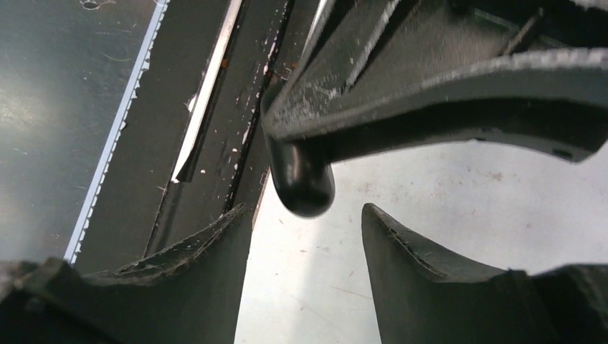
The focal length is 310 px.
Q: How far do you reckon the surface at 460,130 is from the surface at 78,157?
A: 32.9 cm.
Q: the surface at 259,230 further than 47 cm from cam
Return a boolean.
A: False
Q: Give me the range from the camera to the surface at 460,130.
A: 13.1 cm.
